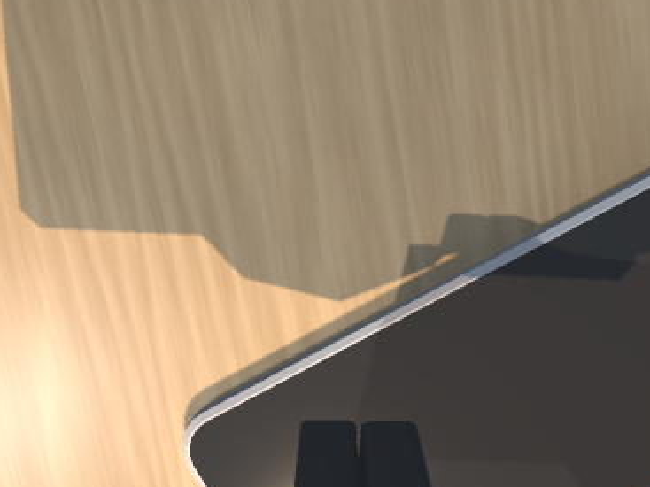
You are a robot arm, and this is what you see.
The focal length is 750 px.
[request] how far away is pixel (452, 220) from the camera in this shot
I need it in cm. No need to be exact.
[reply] 18 centimetres
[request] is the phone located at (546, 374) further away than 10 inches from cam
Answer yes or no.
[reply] no
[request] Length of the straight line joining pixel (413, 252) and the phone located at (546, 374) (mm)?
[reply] 42 millimetres
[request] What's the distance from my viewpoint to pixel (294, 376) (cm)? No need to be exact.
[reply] 17 centimetres
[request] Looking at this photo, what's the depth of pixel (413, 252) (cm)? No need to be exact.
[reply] 18 centimetres
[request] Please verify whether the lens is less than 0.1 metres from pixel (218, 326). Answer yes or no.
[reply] no
